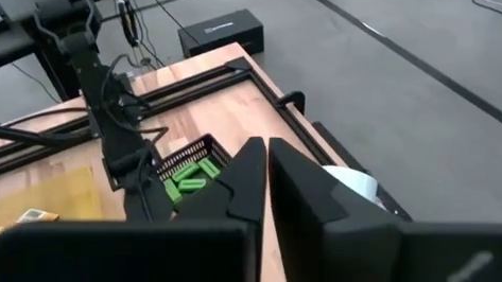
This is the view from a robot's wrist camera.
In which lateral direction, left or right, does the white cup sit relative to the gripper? Right
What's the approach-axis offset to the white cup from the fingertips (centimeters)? ~32.0 cm
